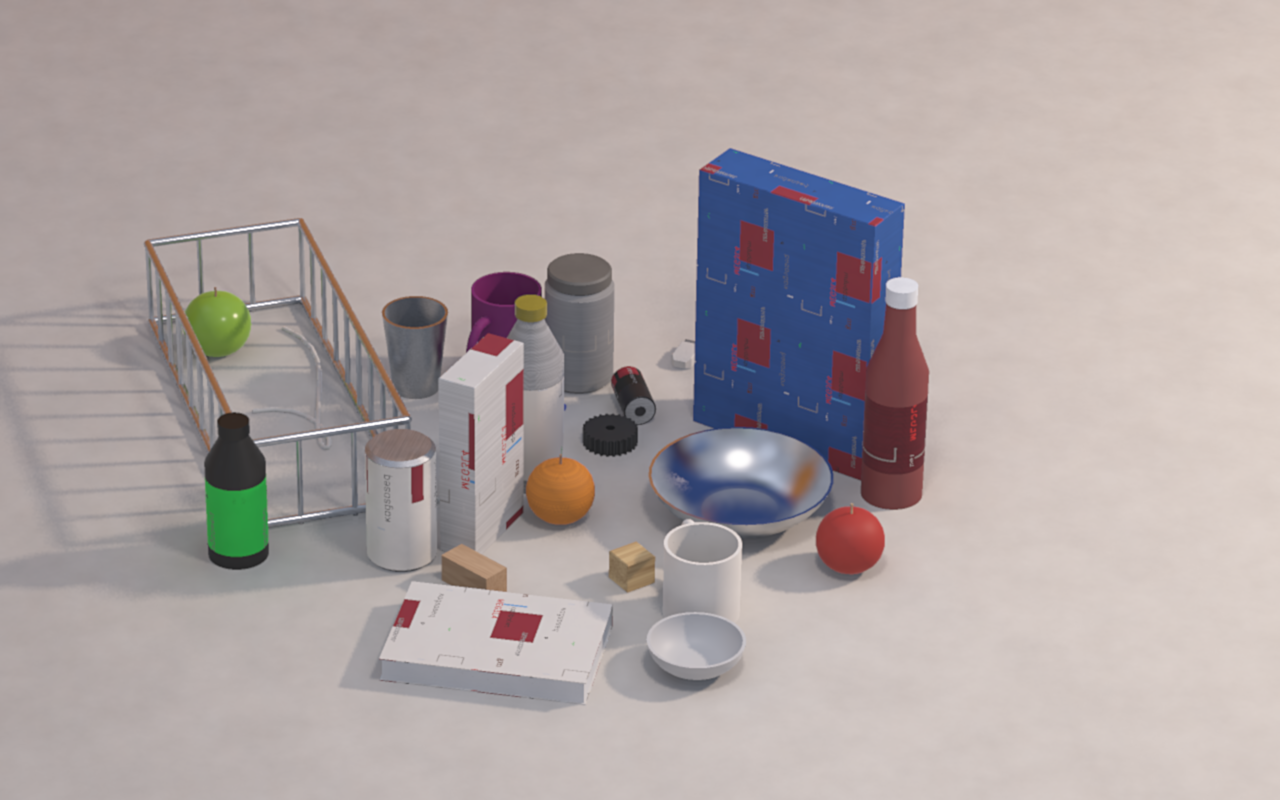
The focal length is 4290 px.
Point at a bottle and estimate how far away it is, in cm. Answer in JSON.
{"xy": [896, 406], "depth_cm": 407.1}
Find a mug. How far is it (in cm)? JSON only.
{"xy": [702, 570], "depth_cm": 390.9}
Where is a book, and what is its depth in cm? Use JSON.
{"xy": [497, 643], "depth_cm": 388.3}
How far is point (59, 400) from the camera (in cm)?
428.3
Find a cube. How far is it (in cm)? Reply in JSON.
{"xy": [631, 567], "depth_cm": 398.7}
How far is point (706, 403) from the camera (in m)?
4.245
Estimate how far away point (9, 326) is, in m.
4.408
